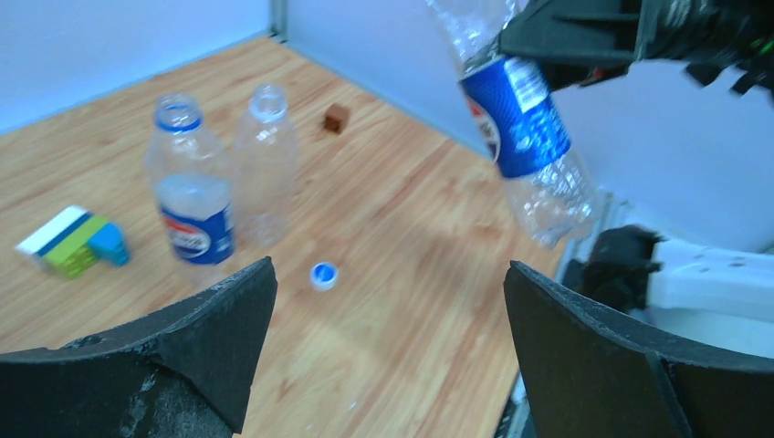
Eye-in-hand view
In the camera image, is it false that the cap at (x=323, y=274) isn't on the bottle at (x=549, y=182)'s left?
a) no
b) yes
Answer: b
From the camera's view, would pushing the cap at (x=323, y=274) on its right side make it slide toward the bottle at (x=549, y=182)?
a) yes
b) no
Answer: b
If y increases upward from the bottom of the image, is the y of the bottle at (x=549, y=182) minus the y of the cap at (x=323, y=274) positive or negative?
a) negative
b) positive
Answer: b
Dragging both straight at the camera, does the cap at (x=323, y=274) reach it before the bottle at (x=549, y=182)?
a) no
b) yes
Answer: a
